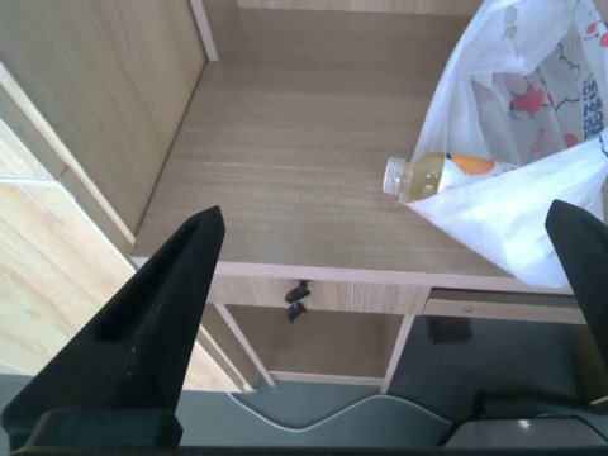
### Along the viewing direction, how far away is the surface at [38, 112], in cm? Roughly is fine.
31

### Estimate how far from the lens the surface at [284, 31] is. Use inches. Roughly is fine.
25

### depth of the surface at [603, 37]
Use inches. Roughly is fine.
15

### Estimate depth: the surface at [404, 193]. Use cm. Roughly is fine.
42

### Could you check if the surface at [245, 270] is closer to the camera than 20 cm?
No

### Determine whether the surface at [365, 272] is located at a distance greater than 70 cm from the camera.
No

